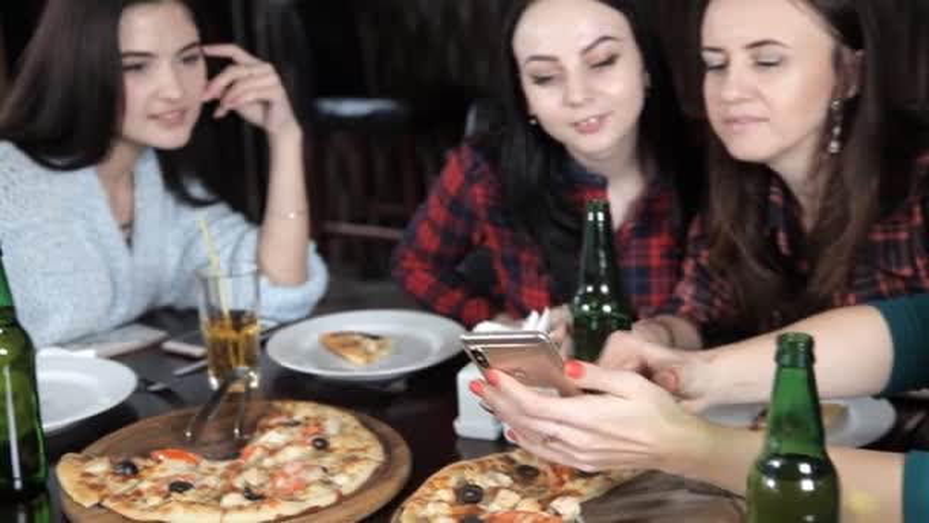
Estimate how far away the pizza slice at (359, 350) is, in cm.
173.2
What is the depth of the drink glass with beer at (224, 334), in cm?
163.5
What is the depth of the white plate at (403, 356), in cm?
179.9
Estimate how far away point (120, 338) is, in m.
1.906
